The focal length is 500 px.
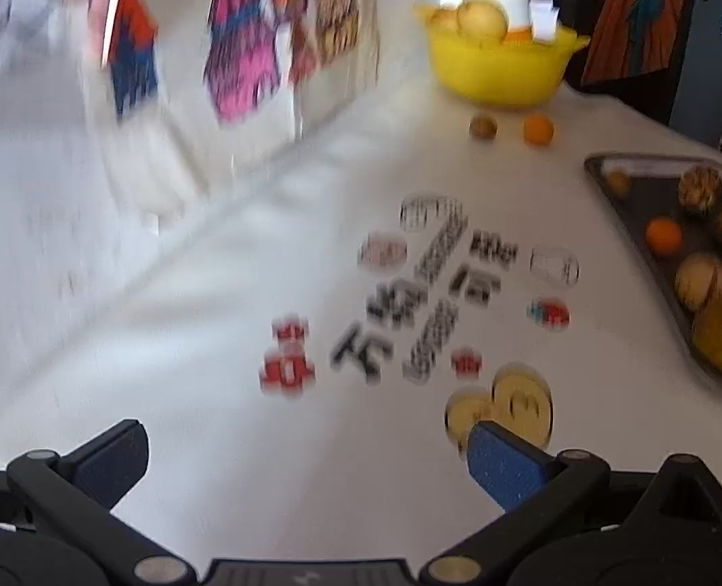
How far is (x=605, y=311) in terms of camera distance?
0.31m

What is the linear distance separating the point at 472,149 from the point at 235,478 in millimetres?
376

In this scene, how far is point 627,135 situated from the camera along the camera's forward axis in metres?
0.52

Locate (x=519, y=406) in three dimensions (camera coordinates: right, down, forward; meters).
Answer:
(0.087, 0.061, 0.256)

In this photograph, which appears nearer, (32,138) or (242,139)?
(32,138)

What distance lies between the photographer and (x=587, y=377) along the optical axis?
0.27 m

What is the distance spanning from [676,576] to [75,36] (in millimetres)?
300

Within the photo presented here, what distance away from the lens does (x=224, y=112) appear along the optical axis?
1.071 ft

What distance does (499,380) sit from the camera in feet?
0.88

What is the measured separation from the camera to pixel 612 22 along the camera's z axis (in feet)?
2.70

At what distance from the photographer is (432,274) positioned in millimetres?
333

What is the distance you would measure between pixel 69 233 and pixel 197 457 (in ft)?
0.49

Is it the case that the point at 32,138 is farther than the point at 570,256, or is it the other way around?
the point at 570,256

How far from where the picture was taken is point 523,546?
0.06 meters

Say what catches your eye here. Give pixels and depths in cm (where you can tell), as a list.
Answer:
- glossy yellow bowl [496, 69]: 48.1 cm
- small brown fruit [483, 126]: 47.2 cm
- white printed cloth [371, 497]: 21.7 cm
- yellow duck [506, 410]
- dark metal tray [616, 177]: 41.0 cm

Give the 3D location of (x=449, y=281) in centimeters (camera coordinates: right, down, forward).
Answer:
(5.9, -0.8, 32.7)

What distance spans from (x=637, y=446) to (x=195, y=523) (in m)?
0.23

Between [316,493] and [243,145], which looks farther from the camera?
[243,145]
